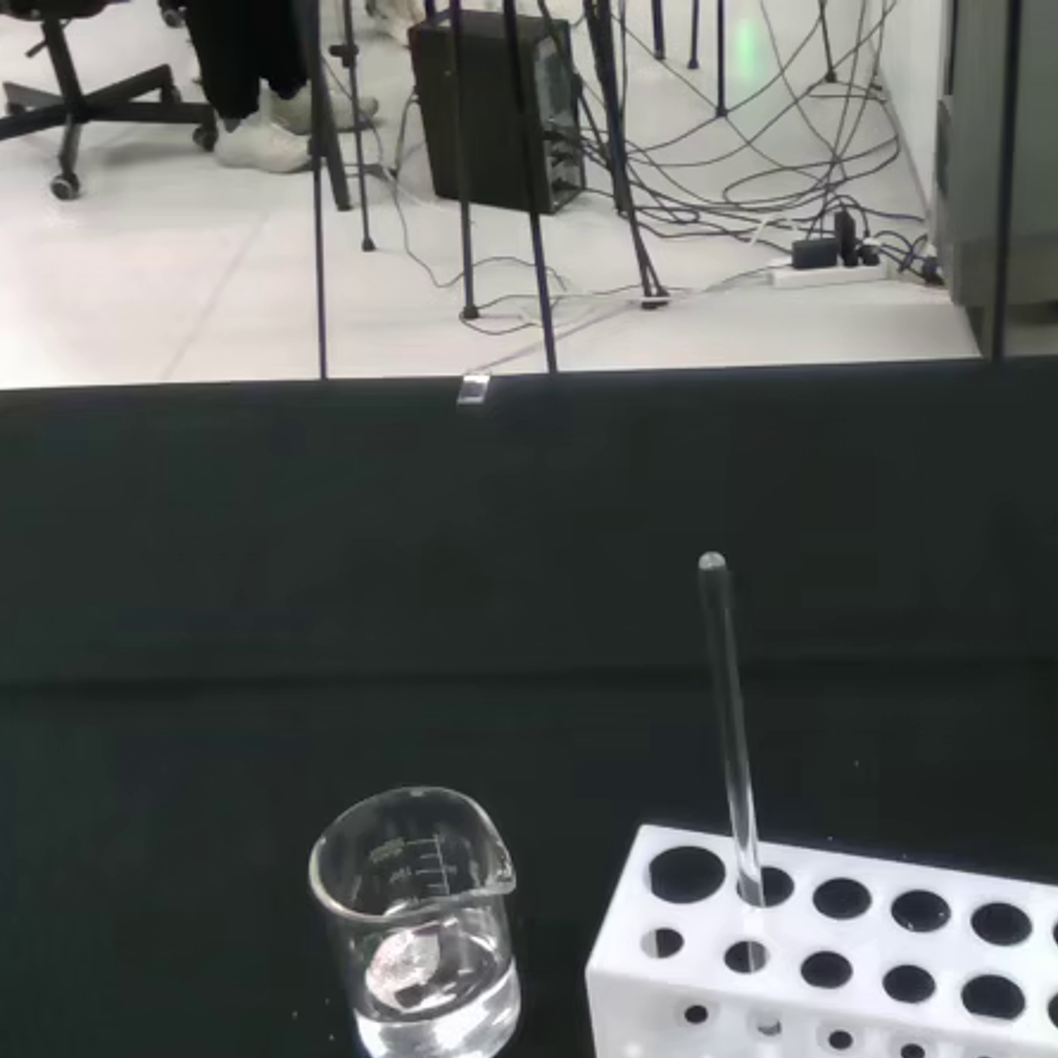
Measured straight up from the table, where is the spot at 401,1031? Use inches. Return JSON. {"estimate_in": 1.3}
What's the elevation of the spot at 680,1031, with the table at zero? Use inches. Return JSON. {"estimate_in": 2.2}
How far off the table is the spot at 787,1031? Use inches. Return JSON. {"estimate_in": 2.9}
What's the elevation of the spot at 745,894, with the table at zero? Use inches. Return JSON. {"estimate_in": 3.7}
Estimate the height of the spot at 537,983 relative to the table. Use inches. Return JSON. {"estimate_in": 0.0}
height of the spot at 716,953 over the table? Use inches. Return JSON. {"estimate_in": 3.5}
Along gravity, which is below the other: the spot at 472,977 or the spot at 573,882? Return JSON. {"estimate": "spot at 573,882"}
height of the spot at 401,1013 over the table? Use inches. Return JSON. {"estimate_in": 1.8}
